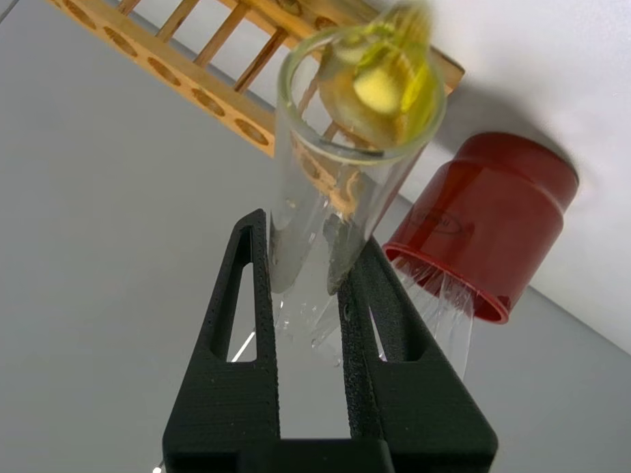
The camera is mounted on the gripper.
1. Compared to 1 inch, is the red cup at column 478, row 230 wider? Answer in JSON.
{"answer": true}
